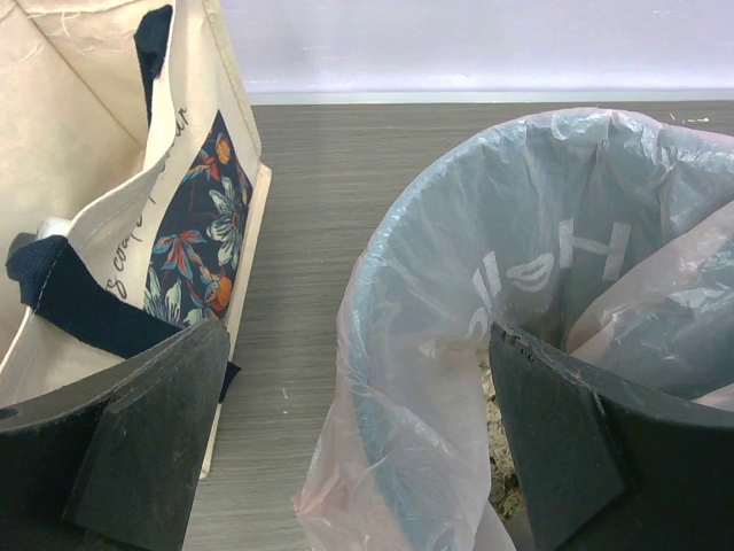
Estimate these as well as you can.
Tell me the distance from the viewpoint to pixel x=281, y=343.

Approximately 45.2cm.

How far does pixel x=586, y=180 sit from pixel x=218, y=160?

Approximately 28.1cm.

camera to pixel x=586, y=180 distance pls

Approximately 25.2cm.

